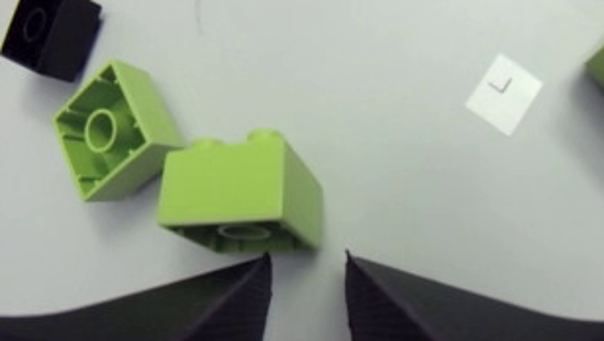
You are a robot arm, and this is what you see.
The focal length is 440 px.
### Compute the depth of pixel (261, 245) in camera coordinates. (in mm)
122 mm

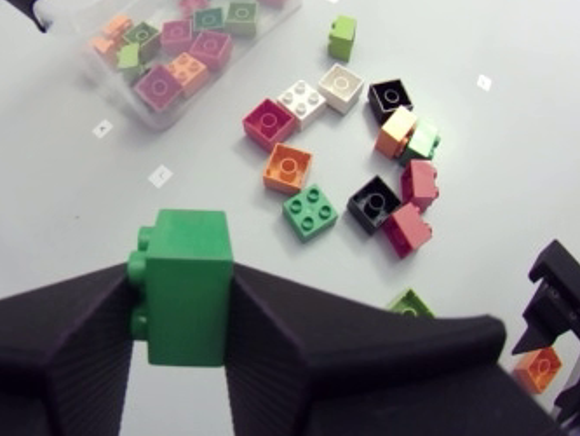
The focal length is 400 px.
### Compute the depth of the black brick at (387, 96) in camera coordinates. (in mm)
338 mm

